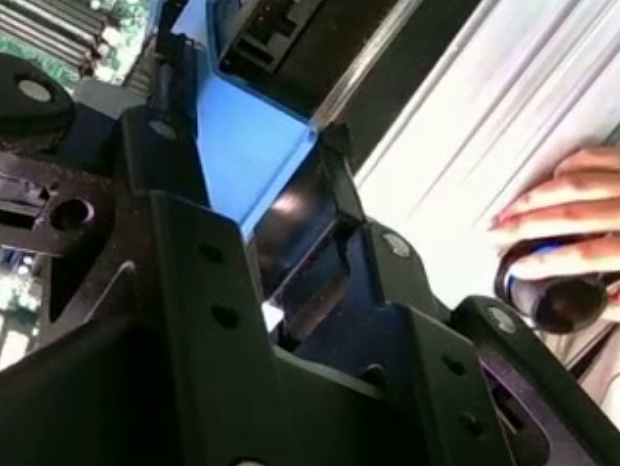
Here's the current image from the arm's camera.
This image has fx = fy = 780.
How far does the camera sit from pixel (558, 263)? I need it in cm. Roughly is fine. Spell it out. forty-eight centimetres
In terms of depth, which comes first from the camera: pixel (489, 339) or pixel (605, 153)? pixel (489, 339)
Tell me the distance from the viewpoint to pixel (128, 98). I need it in cm. Roughly is fine. Spell it out. twelve centimetres
pixel (495, 304) further from lens than pixel (190, 290)
(Y/N) Y
